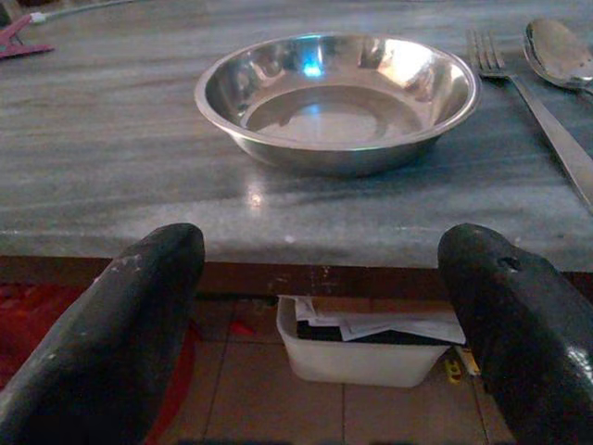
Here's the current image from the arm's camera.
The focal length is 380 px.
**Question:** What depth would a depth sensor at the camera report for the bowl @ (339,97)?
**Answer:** approx. 235 mm

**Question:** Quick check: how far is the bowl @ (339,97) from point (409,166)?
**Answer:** approx. 75 mm

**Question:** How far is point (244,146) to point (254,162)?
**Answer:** approx. 20 mm

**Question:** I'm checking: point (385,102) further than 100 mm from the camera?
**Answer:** yes

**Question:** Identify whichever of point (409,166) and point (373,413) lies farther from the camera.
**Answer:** point (373,413)

